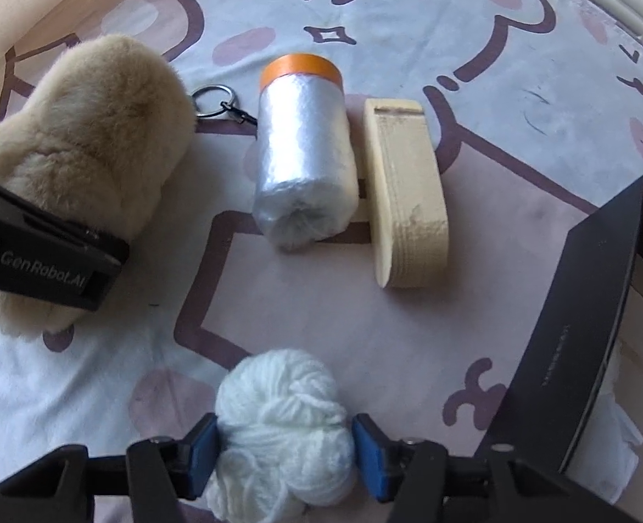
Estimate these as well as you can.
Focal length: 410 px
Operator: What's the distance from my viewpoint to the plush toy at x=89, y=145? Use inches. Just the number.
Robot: 5.8
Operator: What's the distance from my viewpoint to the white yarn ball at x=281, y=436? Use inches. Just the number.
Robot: 4.6
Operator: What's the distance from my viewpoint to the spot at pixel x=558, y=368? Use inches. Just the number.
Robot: 5.5
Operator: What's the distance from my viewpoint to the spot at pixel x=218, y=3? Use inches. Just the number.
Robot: 10.5
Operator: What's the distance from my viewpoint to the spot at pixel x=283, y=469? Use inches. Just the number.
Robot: 4.3
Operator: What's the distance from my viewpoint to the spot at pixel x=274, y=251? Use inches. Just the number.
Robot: 7.7
